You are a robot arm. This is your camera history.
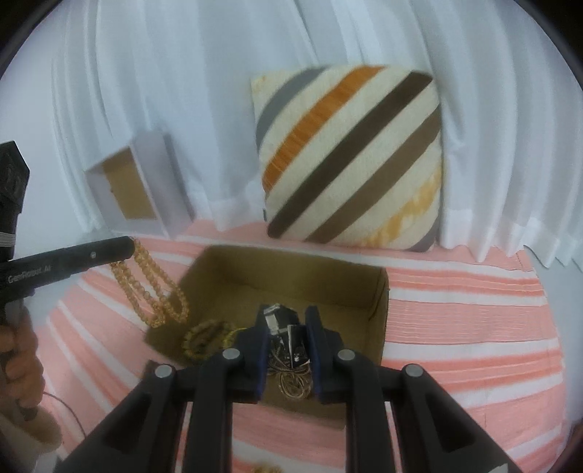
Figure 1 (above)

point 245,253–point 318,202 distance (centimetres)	17.2
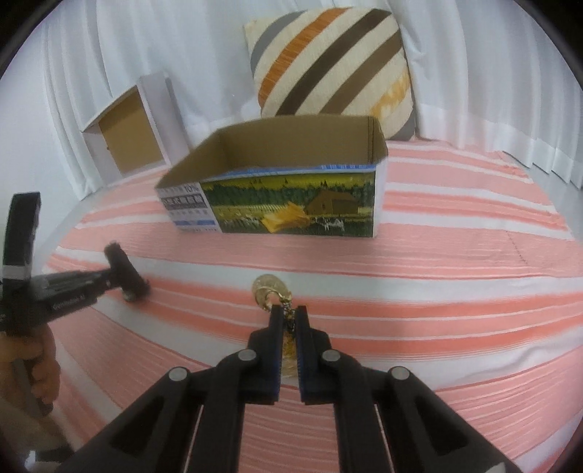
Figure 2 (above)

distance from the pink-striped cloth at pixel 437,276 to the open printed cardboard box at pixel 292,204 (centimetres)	16.1
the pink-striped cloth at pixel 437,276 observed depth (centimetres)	17.7
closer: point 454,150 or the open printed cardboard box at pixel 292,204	open printed cardboard box at pixel 292,204
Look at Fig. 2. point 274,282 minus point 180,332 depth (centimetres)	-4.2
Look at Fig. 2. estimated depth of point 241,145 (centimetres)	38.0
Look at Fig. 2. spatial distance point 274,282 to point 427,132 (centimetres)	53.5
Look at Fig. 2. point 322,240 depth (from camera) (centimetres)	23.8
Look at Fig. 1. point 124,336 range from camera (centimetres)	33.2
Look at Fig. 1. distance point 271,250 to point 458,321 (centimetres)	32.7
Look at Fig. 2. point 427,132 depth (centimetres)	40.8
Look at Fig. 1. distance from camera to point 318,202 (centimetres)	41.4
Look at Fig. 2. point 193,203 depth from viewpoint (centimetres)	25.0
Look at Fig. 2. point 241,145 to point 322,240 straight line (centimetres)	26.5
